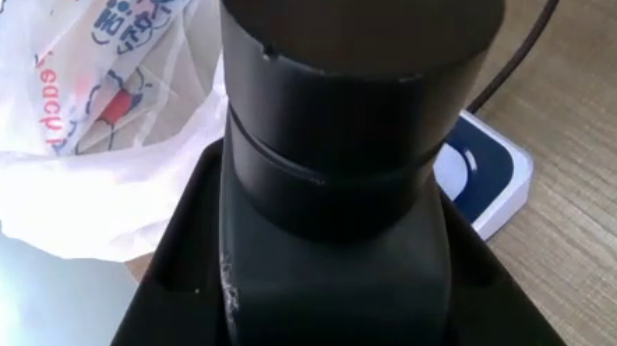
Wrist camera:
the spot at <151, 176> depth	25.6 cm.
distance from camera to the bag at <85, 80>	33.5 cm.
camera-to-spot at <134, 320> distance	7.5 cm.
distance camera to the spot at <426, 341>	7.5 cm.
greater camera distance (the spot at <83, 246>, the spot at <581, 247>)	The spot at <83, 246>.
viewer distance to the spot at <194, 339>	7.3 cm.
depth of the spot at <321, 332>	7.3 cm.
